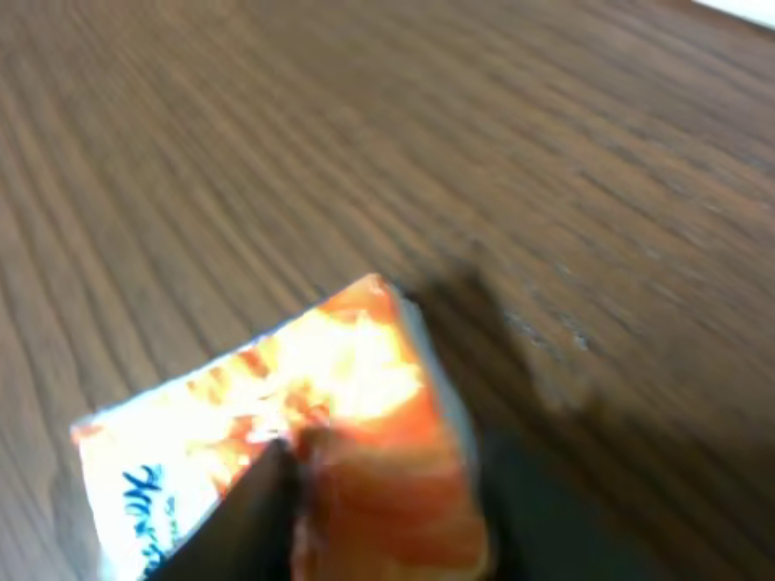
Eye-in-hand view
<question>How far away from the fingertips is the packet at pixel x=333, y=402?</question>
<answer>2.1 centimeters</answer>
